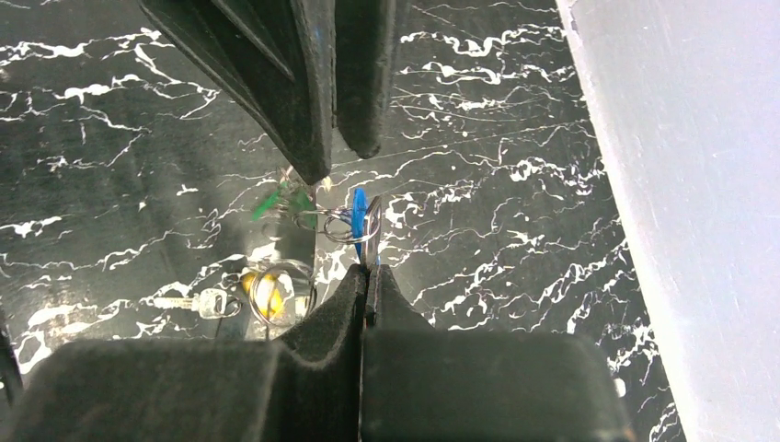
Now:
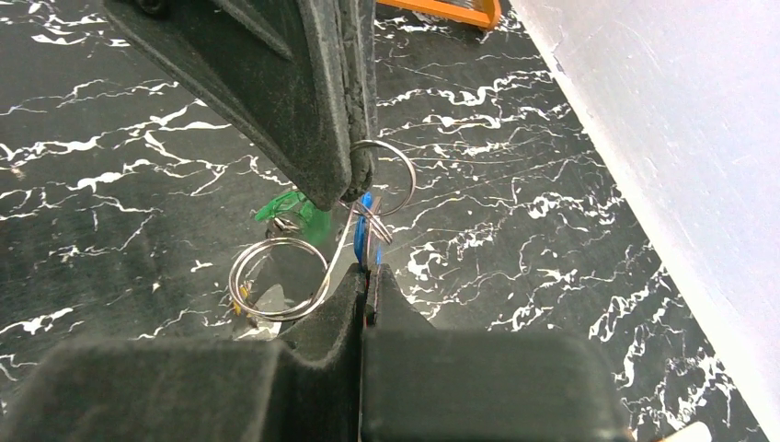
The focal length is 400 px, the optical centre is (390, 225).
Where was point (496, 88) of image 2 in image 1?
[503, 41]
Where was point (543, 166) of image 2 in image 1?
[534, 129]
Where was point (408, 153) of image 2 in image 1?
[403, 100]
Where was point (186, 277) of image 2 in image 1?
[171, 200]
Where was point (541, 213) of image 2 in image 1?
[522, 176]
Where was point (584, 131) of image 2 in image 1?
[583, 98]
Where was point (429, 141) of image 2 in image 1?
[425, 90]
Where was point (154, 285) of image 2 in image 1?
[141, 204]
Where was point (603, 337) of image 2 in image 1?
[554, 299]
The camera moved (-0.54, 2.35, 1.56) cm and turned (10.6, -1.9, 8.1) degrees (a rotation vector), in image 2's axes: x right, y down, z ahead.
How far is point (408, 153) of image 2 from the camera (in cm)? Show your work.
Same point in image 1: (403, 100)
Lens distortion: small
With the camera's turn undone = (403, 100) rotated by (-10.6, 1.9, -8.1) degrees = (404, 176)
Disparity in y = 176 − 153 = 23 px
Pixels from centre = 176 − 225 = -49 px
Depth = (focal length × move down − pixels from centre × move ahead) / disparity = (400 × 2.35 − (-49) × 1.56) / 23 = (940 − (-76.44)) / 23 = 1016.44 / 23 = 44.2 cm
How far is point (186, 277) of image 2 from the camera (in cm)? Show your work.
Same point in image 1: (171, 200)
Lens distortion: small
With the camera's turn undone = (171, 200) rotated by (-10.6, 1.9, -8.1) degrees = (189, 304)
Disparity in y = 304 − 277 = 27 px
Pixels from centre = 304 − 225 = 79 px
Depth = (focal length × move down − pixels from centre × move ahead) / disparity = (400 × 2.35 − 79 × 1.56) / 27 = (940 − 123.24) / 27 = 816.76 / 27 = 30.3 cm
